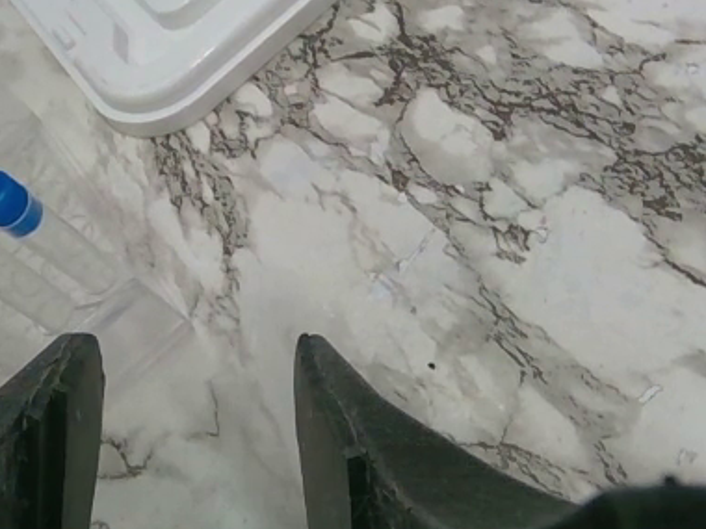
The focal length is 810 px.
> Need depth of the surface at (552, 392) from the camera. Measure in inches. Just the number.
8.8
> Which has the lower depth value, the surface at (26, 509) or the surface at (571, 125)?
surface at (26, 509)
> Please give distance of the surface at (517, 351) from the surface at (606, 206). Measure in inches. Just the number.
1.9
